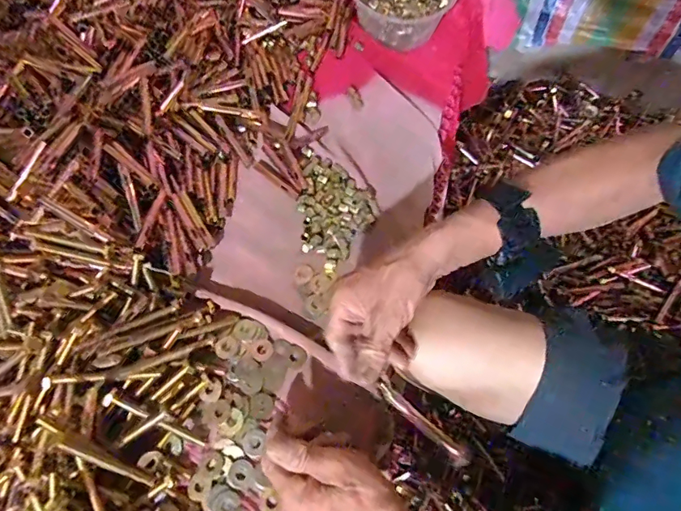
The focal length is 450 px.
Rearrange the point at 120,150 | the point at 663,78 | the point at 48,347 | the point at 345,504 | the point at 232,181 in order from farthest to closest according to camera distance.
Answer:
the point at 663,78 → the point at 232,181 → the point at 120,150 → the point at 48,347 → the point at 345,504

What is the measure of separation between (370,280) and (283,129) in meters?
0.325

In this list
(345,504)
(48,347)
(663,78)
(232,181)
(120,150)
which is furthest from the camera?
(663,78)

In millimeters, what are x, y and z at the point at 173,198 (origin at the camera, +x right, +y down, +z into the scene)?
(-210, -72, 558)

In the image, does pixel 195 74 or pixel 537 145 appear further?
pixel 537 145

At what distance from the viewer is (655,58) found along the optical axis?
3.096 ft

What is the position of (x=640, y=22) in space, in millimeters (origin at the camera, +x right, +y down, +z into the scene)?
(598, -467, 893)

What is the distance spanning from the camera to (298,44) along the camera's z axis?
68.5 centimetres

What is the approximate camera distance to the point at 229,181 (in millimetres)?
598

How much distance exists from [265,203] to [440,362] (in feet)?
0.968

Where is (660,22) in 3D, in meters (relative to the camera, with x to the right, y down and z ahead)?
(0.628, -0.461, 0.881)

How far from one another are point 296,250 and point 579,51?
879mm

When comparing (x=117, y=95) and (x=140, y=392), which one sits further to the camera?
(x=117, y=95)

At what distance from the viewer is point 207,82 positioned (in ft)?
2.064

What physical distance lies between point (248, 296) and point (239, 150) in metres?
0.214

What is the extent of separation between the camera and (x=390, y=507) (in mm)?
388

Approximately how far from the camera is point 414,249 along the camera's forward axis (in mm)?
407

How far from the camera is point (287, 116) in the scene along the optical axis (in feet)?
2.127

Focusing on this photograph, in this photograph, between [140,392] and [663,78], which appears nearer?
[140,392]

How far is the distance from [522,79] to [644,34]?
31.7cm

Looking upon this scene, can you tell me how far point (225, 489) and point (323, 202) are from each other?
1.088 ft

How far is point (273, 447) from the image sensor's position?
1.298 feet

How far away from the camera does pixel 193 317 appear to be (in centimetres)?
49.5
